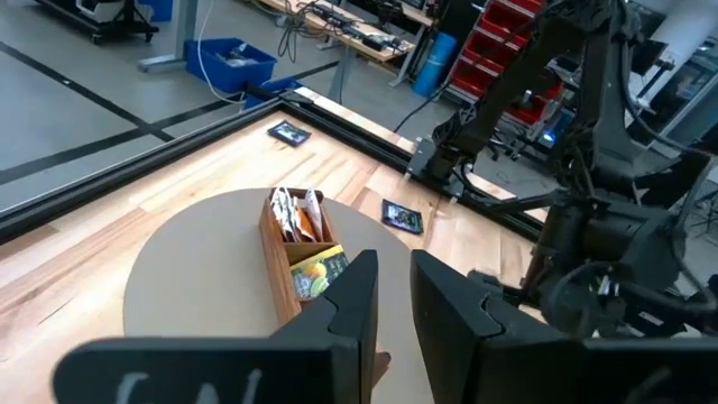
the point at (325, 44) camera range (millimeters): 4027
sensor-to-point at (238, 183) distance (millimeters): 541
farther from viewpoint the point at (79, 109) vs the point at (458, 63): point at (458, 63)
